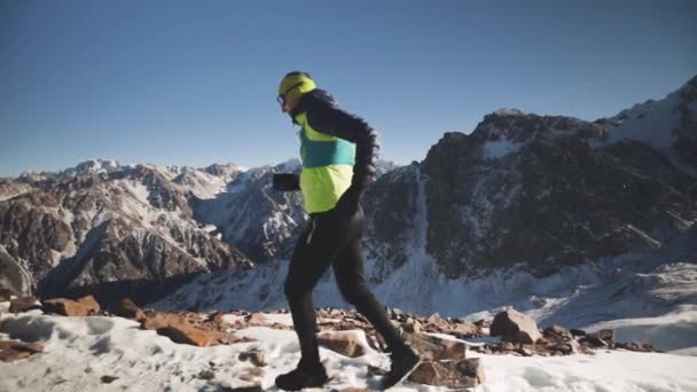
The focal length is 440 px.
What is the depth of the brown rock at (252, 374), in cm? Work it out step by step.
Opposite edges: (238, 374), (263, 374)
Actual size ≈ 27.4 cm
Size in pixels = 263 − 238 = 25 px
Distance = focal length × actual size / size in pixels = 440 × 27.4 / 25 = 482.2 cm
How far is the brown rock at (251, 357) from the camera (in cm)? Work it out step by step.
Opposite edges: (239, 354), (266, 363)
Actual size ≈ 33.9 cm
Size in pixels = √((266 − 239)² + (363 − 354)²) = 28 px
Distance = focal length × actual size / size in pixels = 440 × 33.9 / 28 = 532.7 cm
